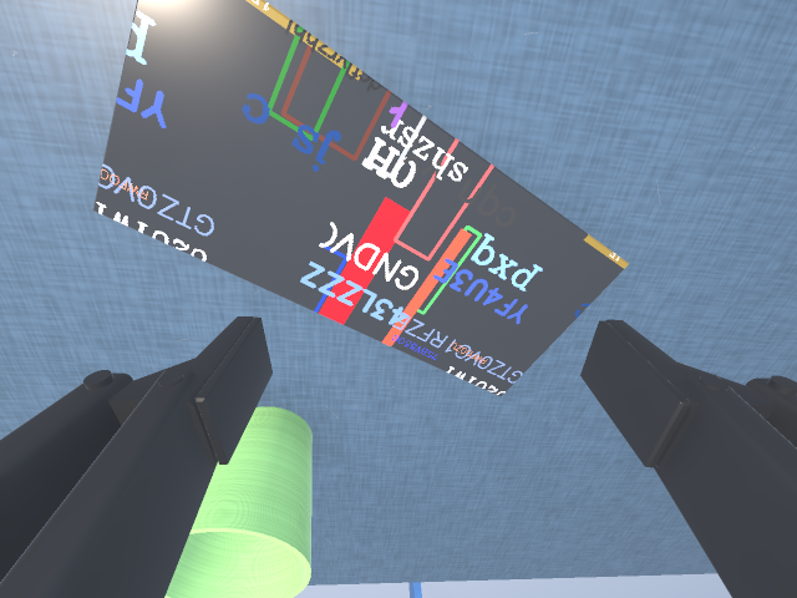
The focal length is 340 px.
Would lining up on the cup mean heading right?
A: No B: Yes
A: No
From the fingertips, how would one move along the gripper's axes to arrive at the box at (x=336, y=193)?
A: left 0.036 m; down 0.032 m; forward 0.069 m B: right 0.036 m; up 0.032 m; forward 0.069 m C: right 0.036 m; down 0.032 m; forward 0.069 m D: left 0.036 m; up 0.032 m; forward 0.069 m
D: left 0.036 m; up 0.032 m; forward 0.069 m
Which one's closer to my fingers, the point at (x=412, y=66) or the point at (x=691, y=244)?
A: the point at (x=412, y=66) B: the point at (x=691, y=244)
A: the point at (x=412, y=66)
